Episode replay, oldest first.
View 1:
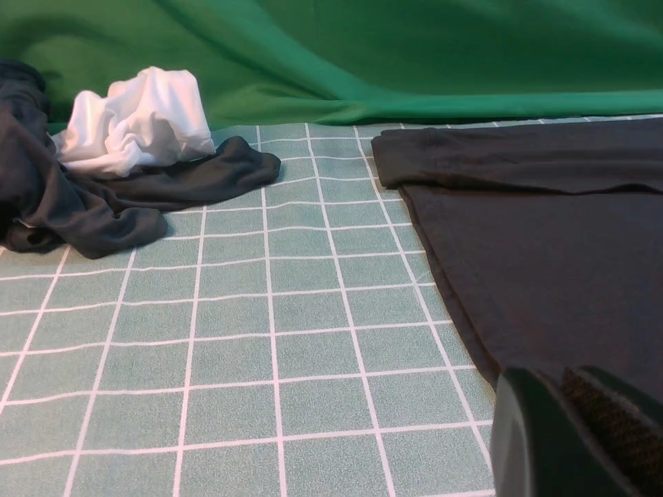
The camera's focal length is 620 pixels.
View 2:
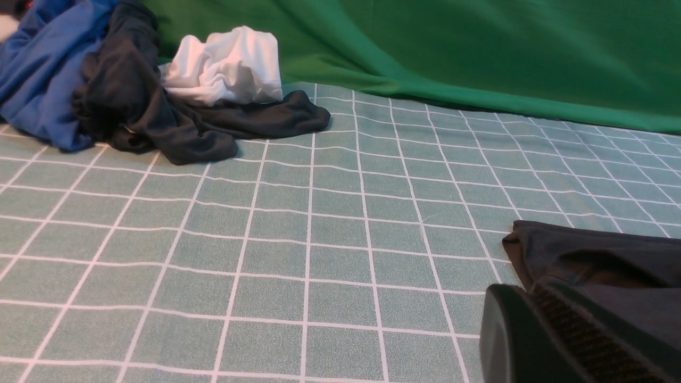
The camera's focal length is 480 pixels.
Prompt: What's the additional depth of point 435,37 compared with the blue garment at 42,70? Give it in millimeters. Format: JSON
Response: {"result_mm": 178}

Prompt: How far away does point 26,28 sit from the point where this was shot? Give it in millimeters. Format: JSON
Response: {"result_mm": 461}

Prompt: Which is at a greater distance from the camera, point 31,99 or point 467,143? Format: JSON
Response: {"result": "point 467,143"}

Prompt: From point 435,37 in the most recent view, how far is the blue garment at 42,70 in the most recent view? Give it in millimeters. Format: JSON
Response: {"result_mm": 432}

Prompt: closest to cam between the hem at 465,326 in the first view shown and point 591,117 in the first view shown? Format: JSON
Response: {"result": "hem at 465,326 in the first view shown"}

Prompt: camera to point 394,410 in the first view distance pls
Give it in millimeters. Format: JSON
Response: {"result_mm": 318}

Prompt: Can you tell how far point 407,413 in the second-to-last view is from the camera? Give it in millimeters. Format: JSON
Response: {"result_mm": 316}

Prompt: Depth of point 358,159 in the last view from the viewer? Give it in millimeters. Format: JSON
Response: {"result_mm": 489}

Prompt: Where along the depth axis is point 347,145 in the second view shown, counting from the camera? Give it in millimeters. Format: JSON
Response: {"result_mm": 511}

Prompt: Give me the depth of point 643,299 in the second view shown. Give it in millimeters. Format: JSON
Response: {"result_mm": 338}

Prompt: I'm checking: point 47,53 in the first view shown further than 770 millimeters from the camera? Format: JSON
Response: {"result": false}

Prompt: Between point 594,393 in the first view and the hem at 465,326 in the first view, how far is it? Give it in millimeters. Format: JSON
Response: {"result_mm": 276}

